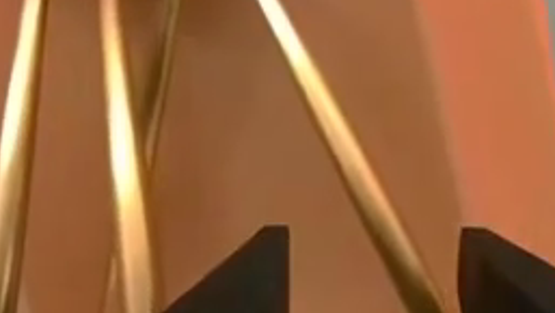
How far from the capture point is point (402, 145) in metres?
0.161

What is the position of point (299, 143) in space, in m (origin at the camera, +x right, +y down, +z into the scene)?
(0.005, -0.003, 0.163)

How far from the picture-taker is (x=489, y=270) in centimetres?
8.9

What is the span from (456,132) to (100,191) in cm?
8.5

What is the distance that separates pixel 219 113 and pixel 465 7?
0.062 metres

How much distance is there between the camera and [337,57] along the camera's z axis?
0.160 m

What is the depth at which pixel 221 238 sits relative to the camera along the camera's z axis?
0.548ft

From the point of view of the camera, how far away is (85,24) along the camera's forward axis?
164 millimetres

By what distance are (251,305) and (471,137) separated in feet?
0.321

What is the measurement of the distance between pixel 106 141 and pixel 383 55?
66mm

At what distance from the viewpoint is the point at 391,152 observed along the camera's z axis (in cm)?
16.2

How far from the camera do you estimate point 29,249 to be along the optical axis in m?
0.171

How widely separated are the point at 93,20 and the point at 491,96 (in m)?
0.093

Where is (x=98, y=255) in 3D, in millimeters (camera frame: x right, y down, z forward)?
(-42, 24, 170)

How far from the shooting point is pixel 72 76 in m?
0.166

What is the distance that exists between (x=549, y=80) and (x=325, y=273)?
0.226ft

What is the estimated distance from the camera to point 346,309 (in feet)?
0.547

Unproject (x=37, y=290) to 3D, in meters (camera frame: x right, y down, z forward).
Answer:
(-0.057, 0.032, 0.172)
